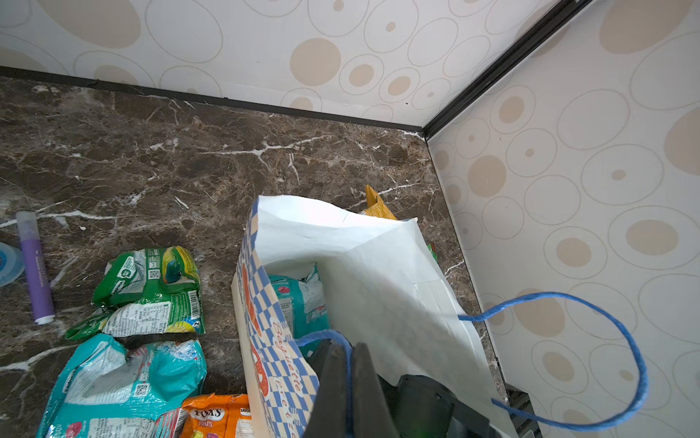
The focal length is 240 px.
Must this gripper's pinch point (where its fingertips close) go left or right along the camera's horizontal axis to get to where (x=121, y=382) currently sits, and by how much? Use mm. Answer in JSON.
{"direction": "left", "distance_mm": 251}

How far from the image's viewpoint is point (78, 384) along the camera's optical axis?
25.8 cm

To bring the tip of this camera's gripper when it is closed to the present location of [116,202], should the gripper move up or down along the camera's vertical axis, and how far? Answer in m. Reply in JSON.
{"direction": "up", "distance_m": 0.074}

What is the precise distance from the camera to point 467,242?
2.385 feet

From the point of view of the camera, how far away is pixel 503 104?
618mm

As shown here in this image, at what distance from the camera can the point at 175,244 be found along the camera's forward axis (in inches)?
14.86

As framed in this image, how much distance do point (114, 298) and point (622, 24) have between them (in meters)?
0.901

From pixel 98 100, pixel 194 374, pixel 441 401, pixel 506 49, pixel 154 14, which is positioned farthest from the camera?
pixel 506 49

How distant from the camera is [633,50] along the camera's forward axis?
0.429 meters

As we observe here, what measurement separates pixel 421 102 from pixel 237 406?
0.737 meters

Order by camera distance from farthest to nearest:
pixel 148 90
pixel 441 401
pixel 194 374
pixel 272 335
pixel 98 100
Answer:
pixel 148 90 > pixel 98 100 > pixel 194 374 > pixel 441 401 > pixel 272 335

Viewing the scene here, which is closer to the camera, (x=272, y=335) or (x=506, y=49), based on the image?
(x=272, y=335)

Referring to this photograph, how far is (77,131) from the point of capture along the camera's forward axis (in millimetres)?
366

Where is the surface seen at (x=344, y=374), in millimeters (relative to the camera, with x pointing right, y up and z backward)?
(-1, -46, -77)

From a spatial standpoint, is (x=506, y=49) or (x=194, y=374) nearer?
(x=194, y=374)

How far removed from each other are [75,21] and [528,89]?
0.838 metres

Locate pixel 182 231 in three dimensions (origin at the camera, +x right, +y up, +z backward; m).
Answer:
(-0.261, -0.018, -0.387)

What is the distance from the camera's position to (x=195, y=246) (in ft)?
1.274

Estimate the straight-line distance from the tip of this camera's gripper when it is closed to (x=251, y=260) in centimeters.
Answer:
11.0

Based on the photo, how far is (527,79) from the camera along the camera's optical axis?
57.0cm

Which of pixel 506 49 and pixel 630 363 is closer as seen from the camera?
pixel 630 363

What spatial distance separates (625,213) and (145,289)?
0.779 meters

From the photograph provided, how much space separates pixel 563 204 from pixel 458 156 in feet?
0.939

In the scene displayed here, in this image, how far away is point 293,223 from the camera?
22.4 centimetres

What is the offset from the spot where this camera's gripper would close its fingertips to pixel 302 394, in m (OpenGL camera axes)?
(-0.025, -0.043, -0.047)

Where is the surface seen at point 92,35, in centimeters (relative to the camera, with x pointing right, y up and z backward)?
(-38.2, 25.7, -36.5)

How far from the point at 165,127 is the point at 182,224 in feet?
0.553
